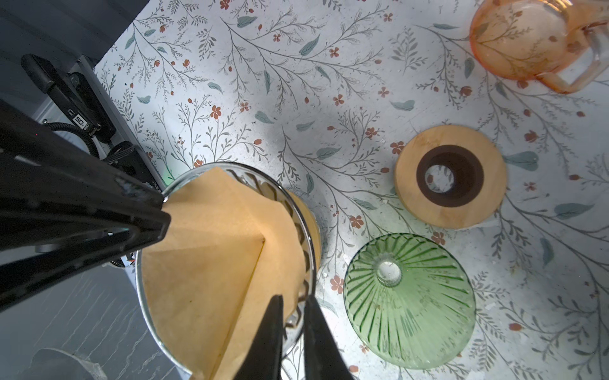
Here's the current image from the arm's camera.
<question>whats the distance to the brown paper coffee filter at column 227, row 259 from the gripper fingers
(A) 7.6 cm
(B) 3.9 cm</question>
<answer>A</answer>
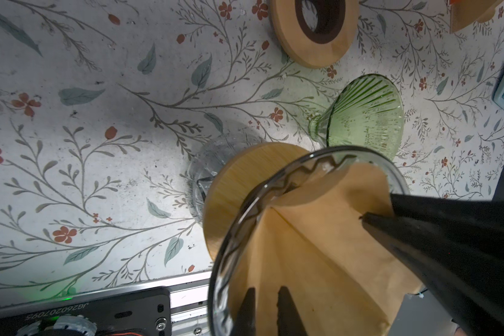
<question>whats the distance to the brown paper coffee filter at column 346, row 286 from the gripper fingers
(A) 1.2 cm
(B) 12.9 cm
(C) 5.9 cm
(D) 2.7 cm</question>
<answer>C</answer>
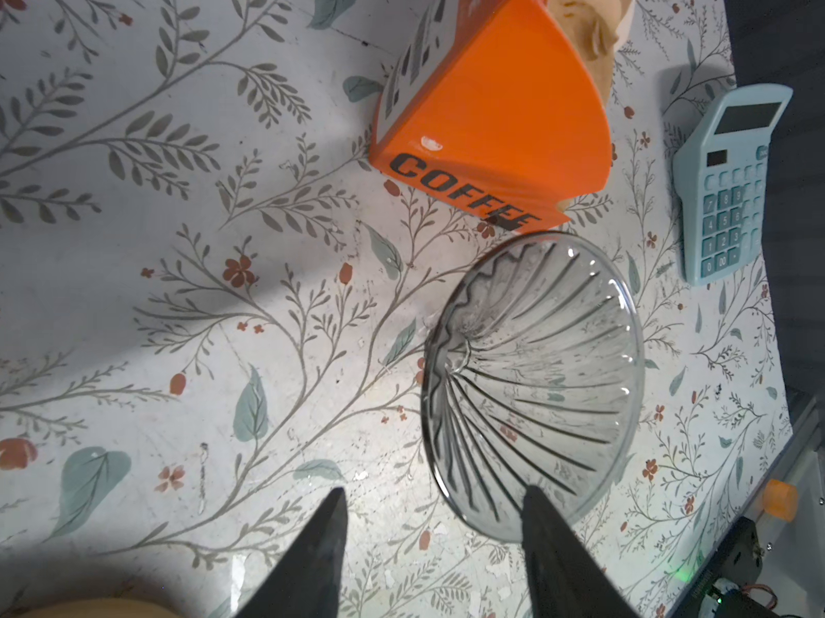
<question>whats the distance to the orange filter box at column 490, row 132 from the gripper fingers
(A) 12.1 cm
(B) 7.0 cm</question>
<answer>A</answer>
